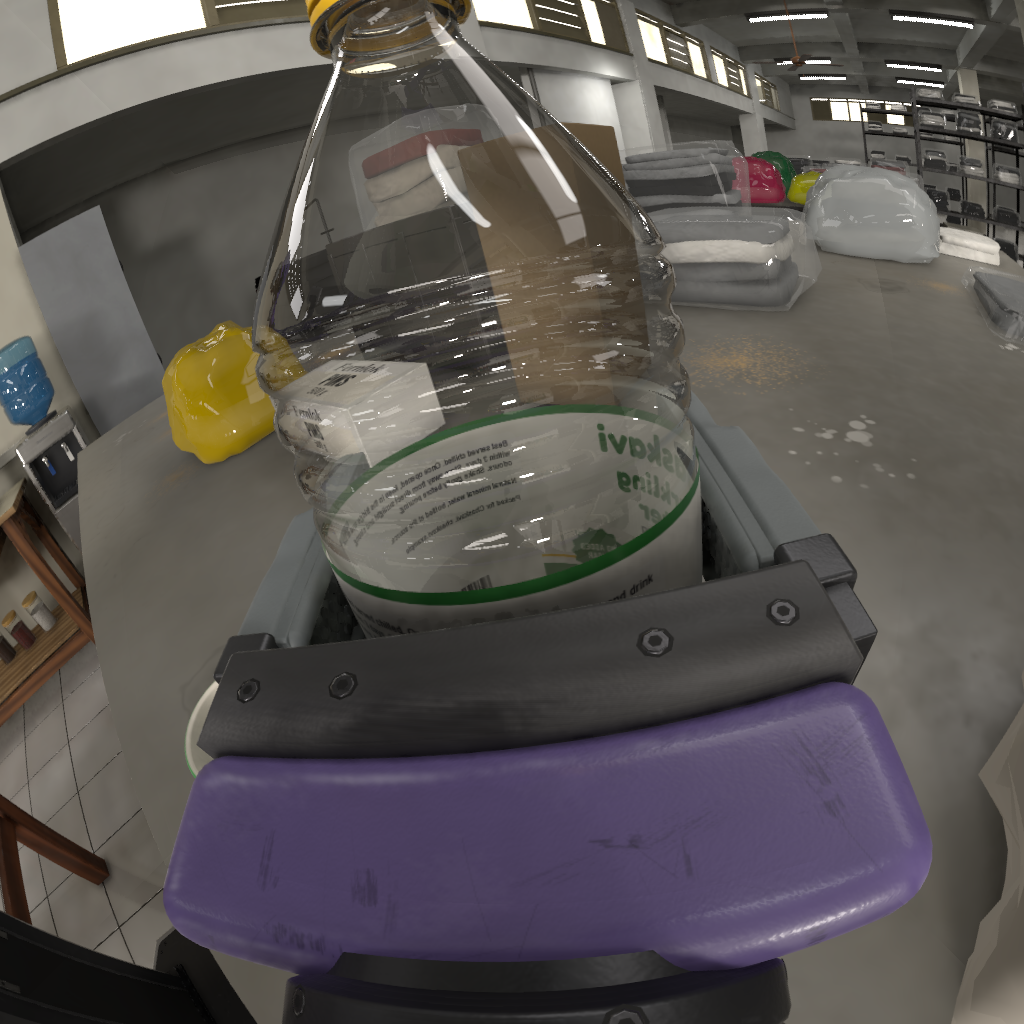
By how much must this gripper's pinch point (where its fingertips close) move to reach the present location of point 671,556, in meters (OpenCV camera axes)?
(0.027, 0.025, -0.067)

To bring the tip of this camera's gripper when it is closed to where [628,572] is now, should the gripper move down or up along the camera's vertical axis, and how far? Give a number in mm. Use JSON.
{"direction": "down", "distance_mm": 27}

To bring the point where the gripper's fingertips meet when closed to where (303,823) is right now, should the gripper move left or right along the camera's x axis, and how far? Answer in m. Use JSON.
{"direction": "left", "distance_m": 0.026}

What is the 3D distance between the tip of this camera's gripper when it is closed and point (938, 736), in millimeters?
277

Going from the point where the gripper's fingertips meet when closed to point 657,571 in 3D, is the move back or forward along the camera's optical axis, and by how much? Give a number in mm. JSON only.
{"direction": "back", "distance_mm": 69}

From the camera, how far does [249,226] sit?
3.836 m

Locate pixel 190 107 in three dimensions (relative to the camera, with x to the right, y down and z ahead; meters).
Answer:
(-2.181, -2.743, 2.081)

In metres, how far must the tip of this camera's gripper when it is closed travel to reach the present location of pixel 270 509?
0.500

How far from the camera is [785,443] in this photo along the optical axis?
1.416ft

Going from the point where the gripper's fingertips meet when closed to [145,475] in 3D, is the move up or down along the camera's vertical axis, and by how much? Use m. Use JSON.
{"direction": "up", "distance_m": 0.057}

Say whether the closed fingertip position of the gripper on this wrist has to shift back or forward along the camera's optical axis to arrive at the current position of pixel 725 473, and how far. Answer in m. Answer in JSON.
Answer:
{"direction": "back", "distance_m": 0.053}

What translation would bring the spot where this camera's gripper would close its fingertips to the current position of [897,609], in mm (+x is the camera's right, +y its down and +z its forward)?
(255, 82, 106)

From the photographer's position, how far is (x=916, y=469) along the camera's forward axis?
35.4 centimetres

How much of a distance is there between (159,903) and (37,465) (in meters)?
1.809

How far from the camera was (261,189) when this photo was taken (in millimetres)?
3773

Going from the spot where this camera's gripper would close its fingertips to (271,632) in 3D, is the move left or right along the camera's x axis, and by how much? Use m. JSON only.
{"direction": "left", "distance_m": 0.050}

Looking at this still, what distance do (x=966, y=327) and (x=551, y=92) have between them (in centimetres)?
485.6

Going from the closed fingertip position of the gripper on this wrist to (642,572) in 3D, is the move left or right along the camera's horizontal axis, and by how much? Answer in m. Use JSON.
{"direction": "right", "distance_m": 0.021}

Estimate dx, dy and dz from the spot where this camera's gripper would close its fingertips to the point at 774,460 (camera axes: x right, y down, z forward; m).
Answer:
(0.241, -0.031, 0.262)

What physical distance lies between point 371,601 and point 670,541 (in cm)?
5.4
